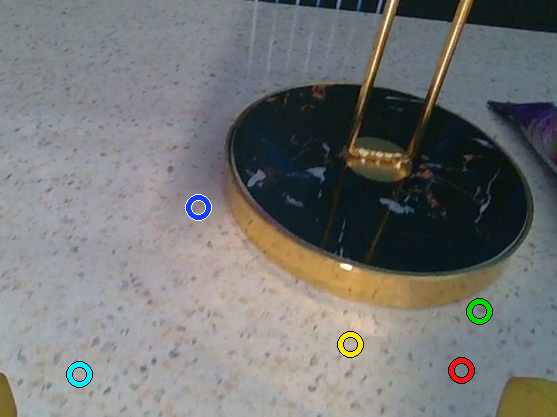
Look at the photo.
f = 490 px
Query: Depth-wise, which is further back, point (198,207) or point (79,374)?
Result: Point (198,207), by depth.
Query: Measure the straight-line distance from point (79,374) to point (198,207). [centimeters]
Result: It's about 9.8 cm.
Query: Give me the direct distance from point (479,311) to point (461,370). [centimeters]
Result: approx 3.3 cm
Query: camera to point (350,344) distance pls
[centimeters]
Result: About 19.5 cm from the camera.
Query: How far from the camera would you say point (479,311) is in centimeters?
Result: 21.6 cm.
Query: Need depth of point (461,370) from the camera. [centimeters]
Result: About 19.3 cm.
